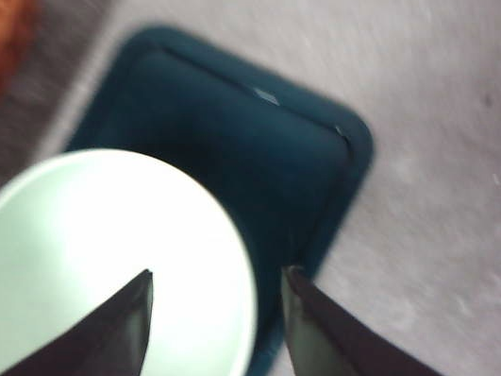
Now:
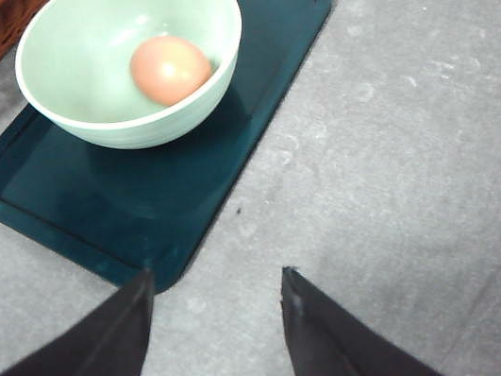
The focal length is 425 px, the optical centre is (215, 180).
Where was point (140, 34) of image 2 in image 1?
[114, 220]
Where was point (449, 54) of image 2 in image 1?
out of view
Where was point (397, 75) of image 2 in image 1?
[444, 292]
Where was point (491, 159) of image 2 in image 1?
out of view
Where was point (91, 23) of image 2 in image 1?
[46, 225]
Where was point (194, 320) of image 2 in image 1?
out of view
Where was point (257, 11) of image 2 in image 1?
[270, 161]
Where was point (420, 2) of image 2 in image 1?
[491, 167]
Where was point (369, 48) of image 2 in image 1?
[413, 242]
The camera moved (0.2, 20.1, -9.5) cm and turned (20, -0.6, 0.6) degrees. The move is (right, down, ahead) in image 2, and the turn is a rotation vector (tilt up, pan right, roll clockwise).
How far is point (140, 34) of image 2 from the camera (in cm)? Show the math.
Match in image 1: (114, 220)
Lens distortion: small
Corrected for the turn = (114, 220) rotated by (-20, 0.6, -0.6) degrees = (110, 382)
Parallax in y = 382 - 34 = 348 px
Pixels from centre = 382 - 180 = 202 px
Depth = (focal length · move down - pixels from centre · move ahead) / parallax = (425 · 20.1 - 202 · (-9.5)) / 348 = (8542.5 - (-1919)) / 348 = 10461.5 / 348 = 30.1 cm
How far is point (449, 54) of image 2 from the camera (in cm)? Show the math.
Match in image 1: out of view, so can't triangulate
Depth by eye ≈ 28.8 cm
